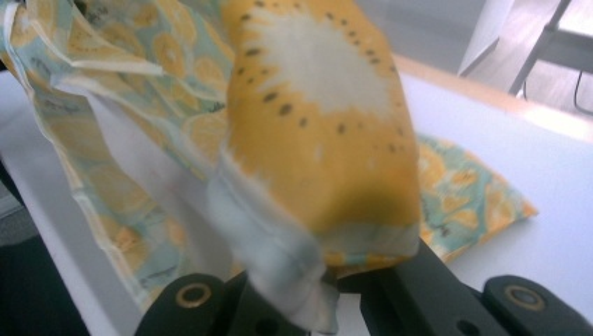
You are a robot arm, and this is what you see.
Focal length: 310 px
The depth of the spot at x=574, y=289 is 248mm.
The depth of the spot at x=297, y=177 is 57mm.
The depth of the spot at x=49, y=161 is 336mm.
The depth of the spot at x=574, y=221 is 293mm.
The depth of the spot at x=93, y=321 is 223mm.
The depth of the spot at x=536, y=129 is 399mm.
